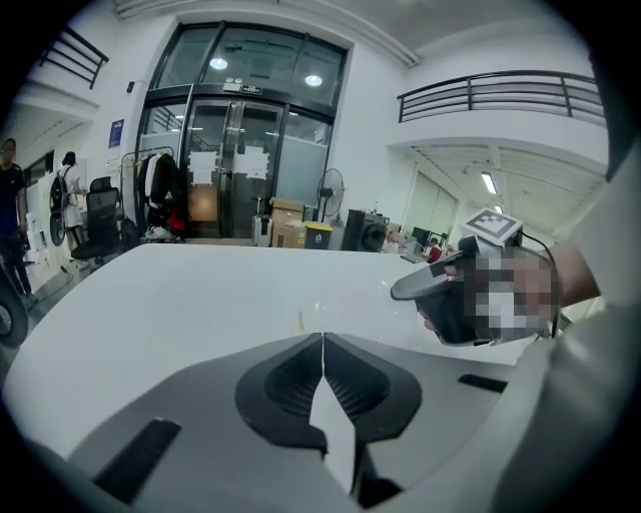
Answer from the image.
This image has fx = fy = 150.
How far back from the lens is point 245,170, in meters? 2.203
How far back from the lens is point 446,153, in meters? 2.295
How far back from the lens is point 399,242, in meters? 3.006
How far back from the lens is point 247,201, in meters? 2.436
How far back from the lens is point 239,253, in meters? 0.393
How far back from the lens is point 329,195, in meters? 2.369
